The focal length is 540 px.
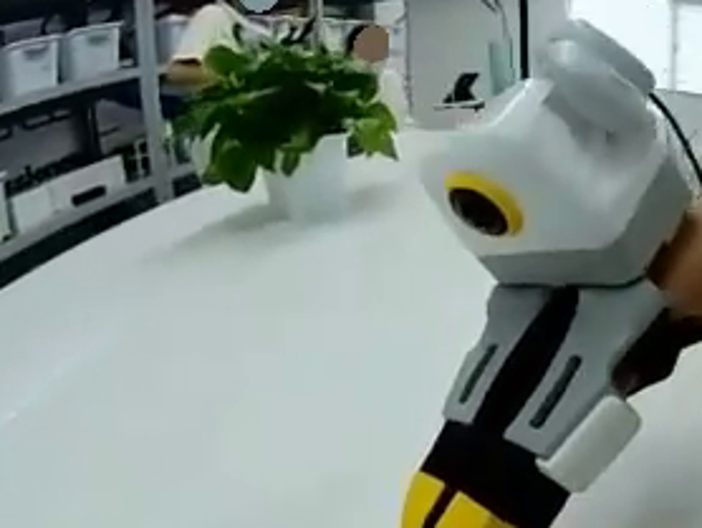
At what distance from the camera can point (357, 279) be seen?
1.918 ft

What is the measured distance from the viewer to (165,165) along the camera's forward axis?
102.59 inches

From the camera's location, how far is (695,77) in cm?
447.6

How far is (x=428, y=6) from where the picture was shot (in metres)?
5.419

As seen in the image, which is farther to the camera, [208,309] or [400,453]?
[208,309]

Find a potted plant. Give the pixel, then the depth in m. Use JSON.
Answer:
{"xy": [286, 99], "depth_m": 0.807}

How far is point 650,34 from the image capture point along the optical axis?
15.116ft

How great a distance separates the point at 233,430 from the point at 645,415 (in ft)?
0.908

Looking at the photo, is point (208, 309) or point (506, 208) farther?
point (208, 309)

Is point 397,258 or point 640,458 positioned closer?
point 640,458

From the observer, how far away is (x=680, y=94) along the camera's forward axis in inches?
179.02

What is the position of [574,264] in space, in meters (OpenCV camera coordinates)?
(0.070, -0.002, 0.161)

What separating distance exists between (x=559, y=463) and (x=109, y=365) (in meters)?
0.475

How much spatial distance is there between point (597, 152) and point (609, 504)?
0.186 meters

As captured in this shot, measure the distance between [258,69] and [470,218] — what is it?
757 millimetres

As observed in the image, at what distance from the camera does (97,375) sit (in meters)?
0.485

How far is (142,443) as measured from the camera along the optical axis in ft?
1.184

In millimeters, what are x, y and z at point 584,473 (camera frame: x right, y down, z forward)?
(69, 62, 139)
